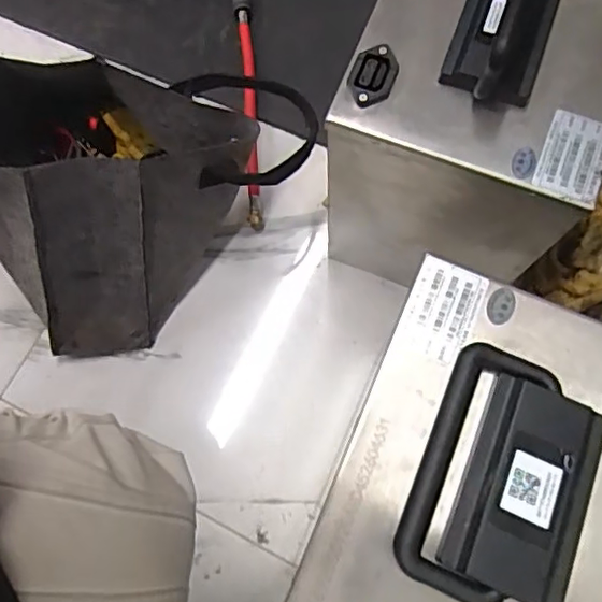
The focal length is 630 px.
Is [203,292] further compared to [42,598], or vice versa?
[203,292]

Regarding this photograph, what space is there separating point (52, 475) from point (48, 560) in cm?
3.8

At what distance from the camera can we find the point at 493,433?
35.6 cm

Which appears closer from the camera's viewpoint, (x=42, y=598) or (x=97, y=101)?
(x=42, y=598)

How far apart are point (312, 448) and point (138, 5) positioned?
628 mm

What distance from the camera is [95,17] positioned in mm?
825

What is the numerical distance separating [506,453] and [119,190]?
1.339ft

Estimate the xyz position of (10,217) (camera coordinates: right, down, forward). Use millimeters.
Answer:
(-288, -86, 610)

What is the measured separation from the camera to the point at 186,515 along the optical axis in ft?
1.214

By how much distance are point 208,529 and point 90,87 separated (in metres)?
0.497

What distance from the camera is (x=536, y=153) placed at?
16.30 inches

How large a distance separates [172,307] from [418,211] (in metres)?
0.322

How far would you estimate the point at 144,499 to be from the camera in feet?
1.134

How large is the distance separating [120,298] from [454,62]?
16.62 inches

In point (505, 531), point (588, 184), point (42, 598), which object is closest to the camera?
point (42, 598)

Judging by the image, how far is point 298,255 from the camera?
0.739 meters

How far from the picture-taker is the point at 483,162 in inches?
16.28

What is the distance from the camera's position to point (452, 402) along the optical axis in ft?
1.195

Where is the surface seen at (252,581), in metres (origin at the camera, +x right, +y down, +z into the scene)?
(-0.049, 0.267, 0.660)

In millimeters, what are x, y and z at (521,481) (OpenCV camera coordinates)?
(114, 90, 345)

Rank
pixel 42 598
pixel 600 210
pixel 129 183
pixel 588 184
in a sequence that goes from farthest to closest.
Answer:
pixel 600 210 > pixel 129 183 > pixel 588 184 > pixel 42 598

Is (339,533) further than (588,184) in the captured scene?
No

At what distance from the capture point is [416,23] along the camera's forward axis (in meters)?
0.447
